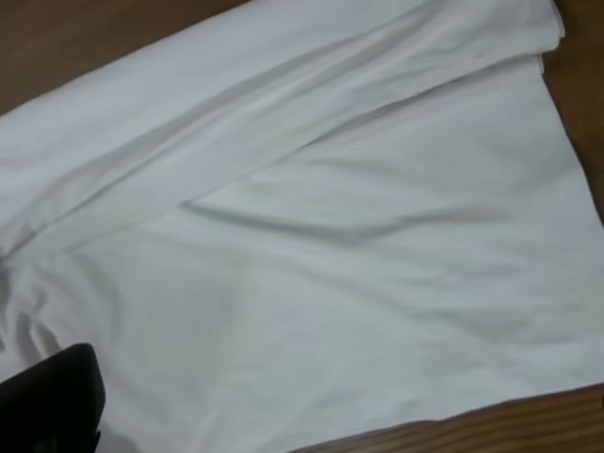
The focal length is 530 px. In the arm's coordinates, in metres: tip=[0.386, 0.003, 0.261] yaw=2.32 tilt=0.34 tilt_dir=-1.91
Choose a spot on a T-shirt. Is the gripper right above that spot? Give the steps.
T-shirt: at (336, 262)
Where the gripper would land: (432, 181)
Error right in the picture ≈ -0.066 m
Error up in the picture ≈ -0.061 m
Picture right, in the arm's axes = (cos(yaw), sin(yaw)) = (cos(2.32), sin(2.32)) = (-0.681, 0.732)
Picture up, in the arm's axes = (-sin(yaw), cos(yaw)) = (-0.732, -0.681)
Move = error right · picture right + error up · picture up = -0.066 · (-0.681, 0.732) + (-0.061) · (-0.732, -0.681) = (0.090, -0.007) m
Target = tip + move = (0.386, 0.003) + (0.090, -0.007) = (0.476, -0.004) m
Length of the move = √(0.090² + (-0.007)²) = 0.090 m
Lined up (within 0.02 m)? 0.090 ≥ 0.02, so no
